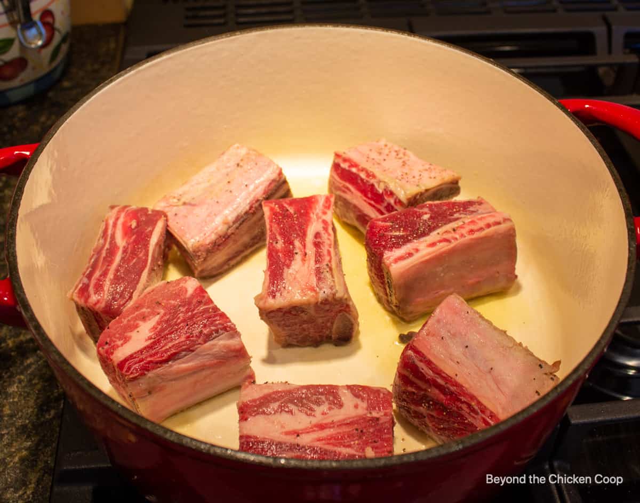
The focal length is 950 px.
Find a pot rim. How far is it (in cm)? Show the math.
Location: (288, 461)
Edges: (10, 278), (620, 314)
Apparent span = √((620 - 10)² + (314 - 278)²) = 611 px
Physical span ≈ 25.5 cm
Depth = focal length · physical span / apparent span = 950 · 25.5 / 611 = 39.6 cm
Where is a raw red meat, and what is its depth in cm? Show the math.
Location: (466, 374)
Edges: (396, 379), (559, 367)
Apparent span = √((559 - 396)² + (379 - 367)²) = 163 px
Physical span ≈ 7.9 cm
Depth = focal length · physical span / apparent span = 950 · 7.9 / 163 = 46.0 cm
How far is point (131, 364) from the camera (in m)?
0.463
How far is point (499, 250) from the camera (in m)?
0.518
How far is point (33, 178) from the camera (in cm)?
48.8
